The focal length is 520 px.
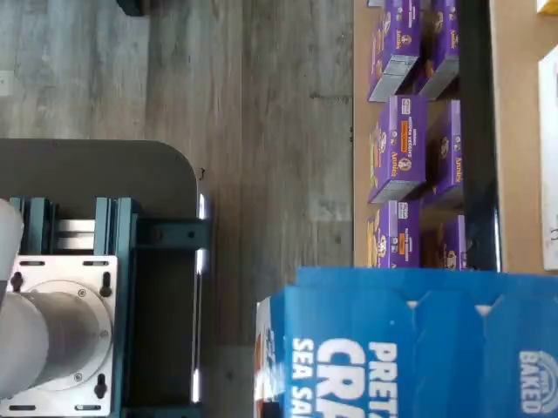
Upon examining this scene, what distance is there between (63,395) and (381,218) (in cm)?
52.3

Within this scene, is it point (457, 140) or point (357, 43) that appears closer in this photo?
point (457, 140)

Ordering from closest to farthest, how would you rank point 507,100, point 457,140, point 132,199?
point 507,100
point 132,199
point 457,140

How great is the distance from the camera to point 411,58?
860 mm

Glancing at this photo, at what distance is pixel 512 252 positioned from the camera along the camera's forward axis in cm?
33.3

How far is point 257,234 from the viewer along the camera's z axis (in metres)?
1.06

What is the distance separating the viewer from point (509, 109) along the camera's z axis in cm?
34.9

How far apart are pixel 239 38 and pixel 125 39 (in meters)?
0.24

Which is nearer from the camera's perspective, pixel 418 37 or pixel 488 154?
pixel 488 154

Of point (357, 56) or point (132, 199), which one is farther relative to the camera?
point (357, 56)

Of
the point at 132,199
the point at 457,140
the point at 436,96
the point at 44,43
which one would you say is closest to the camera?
the point at 132,199

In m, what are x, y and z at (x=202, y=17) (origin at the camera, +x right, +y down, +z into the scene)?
(-0.179, -0.430, 1.132)

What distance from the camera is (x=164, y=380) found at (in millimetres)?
688

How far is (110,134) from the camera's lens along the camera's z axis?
3.563 feet

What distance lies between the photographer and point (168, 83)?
3.630 feet

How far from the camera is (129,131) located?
1.09 metres

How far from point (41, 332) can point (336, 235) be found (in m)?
0.67

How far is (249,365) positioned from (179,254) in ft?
1.28

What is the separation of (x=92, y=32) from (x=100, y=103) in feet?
0.52

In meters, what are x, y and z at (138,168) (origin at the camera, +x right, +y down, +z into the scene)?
(-0.205, -0.069, 0.727)

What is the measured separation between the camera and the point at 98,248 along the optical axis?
0.65 metres

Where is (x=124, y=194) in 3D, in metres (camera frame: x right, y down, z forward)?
(-0.222, -0.033, 0.720)

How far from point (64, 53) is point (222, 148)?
0.39m
